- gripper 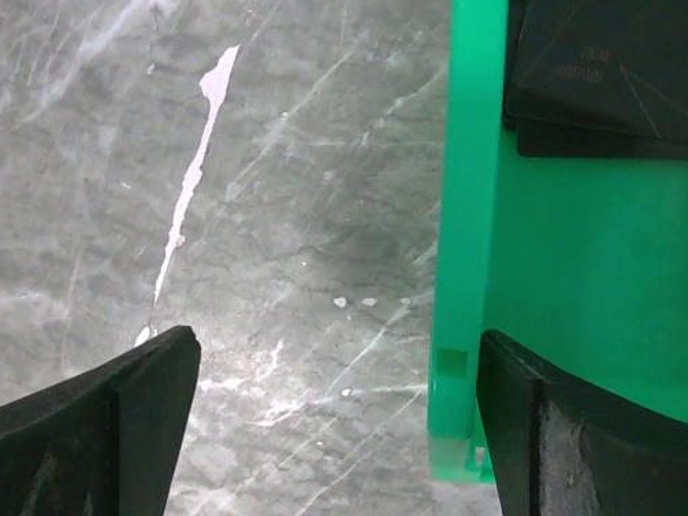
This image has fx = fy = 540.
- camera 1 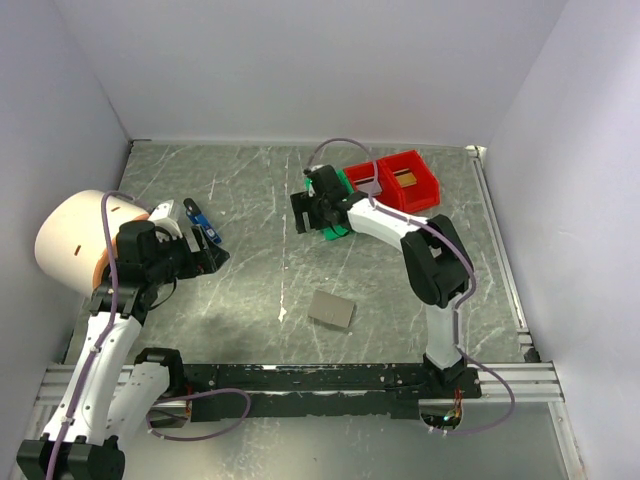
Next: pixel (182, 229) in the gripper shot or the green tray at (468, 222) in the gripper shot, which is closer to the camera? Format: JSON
{"answer": "green tray at (468, 222) in the gripper shot"}
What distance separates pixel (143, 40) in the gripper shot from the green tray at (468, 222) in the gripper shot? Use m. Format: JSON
{"answer_m": 0.150}
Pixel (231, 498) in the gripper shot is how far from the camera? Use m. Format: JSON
{"answer_m": 0.221}
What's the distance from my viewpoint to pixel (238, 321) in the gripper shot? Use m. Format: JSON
{"answer_m": 0.209}
